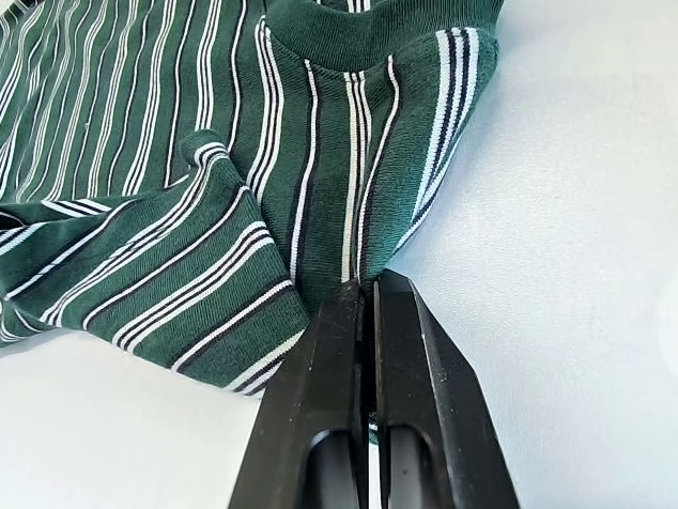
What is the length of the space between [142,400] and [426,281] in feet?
0.414

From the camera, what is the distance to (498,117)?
0.110 m

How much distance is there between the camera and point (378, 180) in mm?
103

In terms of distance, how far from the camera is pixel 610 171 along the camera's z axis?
0.097 m

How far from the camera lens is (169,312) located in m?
0.129

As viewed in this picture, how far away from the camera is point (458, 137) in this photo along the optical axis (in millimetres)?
103

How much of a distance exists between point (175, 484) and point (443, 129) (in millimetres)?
160

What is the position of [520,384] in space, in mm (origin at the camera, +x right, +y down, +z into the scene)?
(51, 37, 88)

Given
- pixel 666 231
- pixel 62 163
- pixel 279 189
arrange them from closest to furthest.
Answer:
pixel 666 231 < pixel 279 189 < pixel 62 163

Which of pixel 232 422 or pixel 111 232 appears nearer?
pixel 232 422

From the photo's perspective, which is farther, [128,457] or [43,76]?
[43,76]

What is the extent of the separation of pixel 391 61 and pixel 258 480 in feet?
0.419

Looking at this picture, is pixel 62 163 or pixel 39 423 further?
pixel 62 163

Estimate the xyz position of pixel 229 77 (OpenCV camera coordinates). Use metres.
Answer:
(-0.058, -0.093, 0.176)

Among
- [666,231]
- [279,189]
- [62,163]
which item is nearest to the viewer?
[666,231]

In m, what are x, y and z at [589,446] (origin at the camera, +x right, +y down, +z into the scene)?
(0.064, 0.049, 0.079)

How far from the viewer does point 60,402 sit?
0.163m

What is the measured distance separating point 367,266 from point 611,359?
0.228 ft

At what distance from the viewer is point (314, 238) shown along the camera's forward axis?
0.119m

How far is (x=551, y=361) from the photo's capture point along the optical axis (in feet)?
0.287

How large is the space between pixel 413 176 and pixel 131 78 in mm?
215

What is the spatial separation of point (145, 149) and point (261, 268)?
127 mm

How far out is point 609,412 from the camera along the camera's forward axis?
7.9cm
